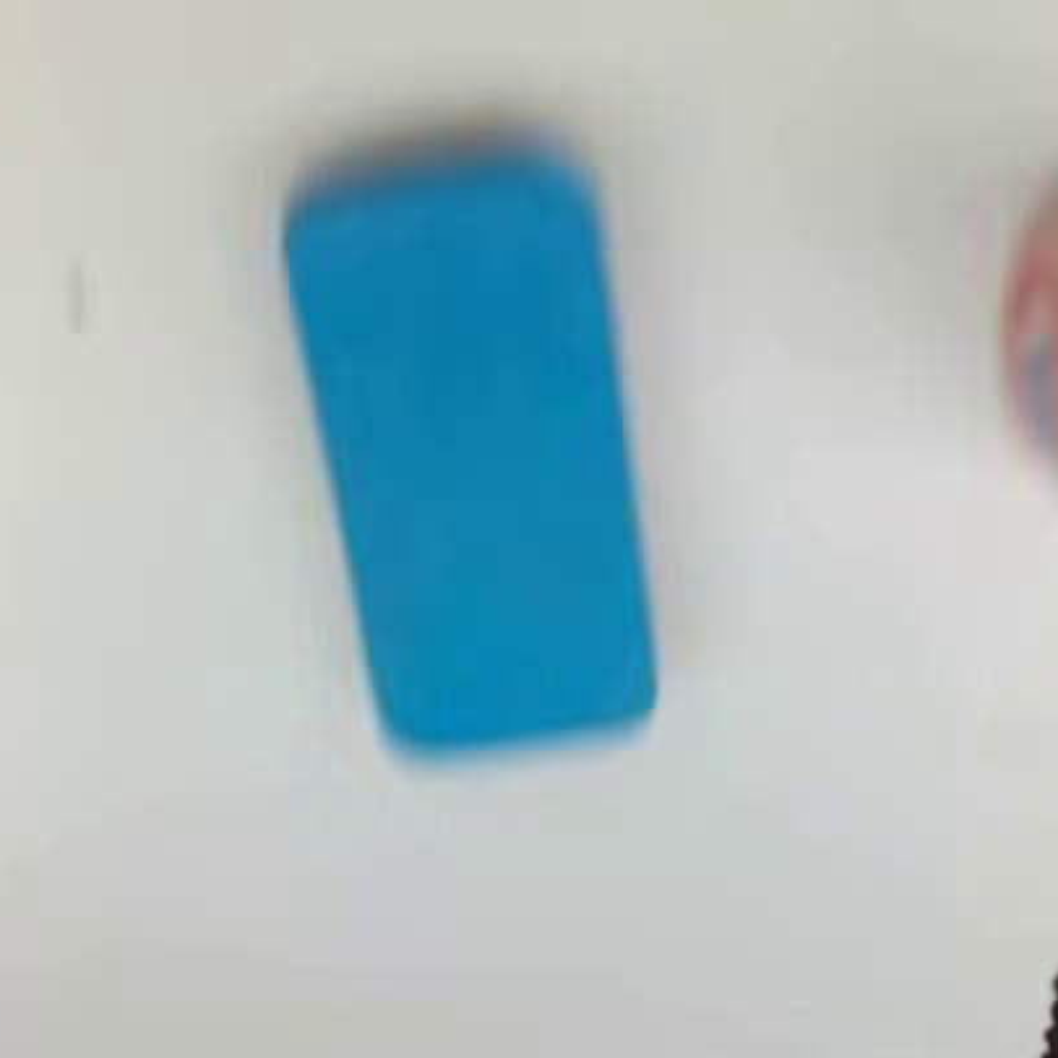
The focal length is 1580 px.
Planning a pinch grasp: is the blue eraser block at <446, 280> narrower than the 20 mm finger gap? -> no
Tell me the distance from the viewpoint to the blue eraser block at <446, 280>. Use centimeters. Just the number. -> 25.5
